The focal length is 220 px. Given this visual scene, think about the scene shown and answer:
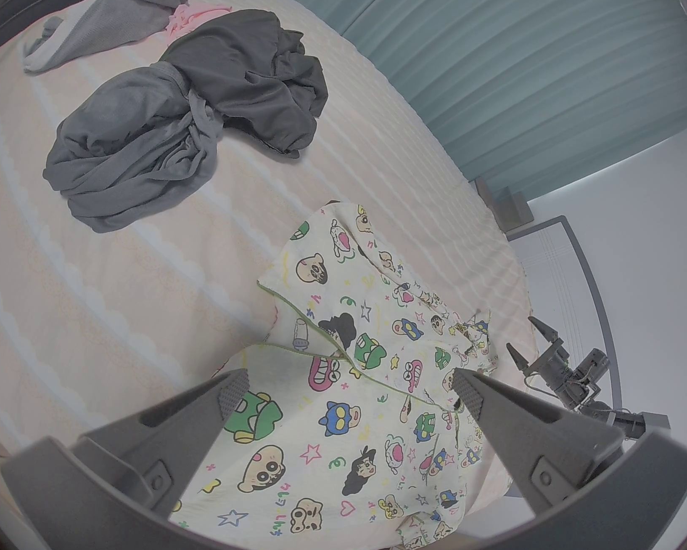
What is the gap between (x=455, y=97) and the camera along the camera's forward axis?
38.32 inches

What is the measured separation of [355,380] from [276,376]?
4.15 inches

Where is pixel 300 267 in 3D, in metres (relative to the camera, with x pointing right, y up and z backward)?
(-0.048, 0.008, -0.241)

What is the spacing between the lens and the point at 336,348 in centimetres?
23.6

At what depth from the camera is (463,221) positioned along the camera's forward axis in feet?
2.42

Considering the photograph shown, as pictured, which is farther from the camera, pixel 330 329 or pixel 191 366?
pixel 330 329

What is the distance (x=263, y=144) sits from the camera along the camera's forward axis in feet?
0.86

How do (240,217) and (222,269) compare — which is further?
(240,217)

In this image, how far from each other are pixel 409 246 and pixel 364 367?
0.26 metres

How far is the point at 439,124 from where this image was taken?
114.5cm

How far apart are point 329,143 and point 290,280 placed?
0.28 meters

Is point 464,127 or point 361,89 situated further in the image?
point 464,127

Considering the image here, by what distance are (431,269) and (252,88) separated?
1.461 feet

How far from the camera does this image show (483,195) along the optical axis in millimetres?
1292

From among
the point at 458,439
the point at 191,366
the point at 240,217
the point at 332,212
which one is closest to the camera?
the point at 191,366

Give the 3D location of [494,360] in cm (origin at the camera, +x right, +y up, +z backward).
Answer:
(44.0, -25.7, -53.7)

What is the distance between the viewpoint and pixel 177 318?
0.16 metres

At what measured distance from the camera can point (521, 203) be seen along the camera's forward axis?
1.27 metres

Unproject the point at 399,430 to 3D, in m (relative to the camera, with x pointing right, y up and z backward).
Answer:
(0.078, -0.223, -0.269)

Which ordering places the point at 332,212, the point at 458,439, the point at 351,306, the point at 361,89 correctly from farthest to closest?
the point at 361,89, the point at 458,439, the point at 332,212, the point at 351,306

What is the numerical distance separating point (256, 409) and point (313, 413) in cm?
7.1

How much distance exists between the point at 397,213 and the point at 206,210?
0.35 metres

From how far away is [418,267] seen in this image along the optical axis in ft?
1.38
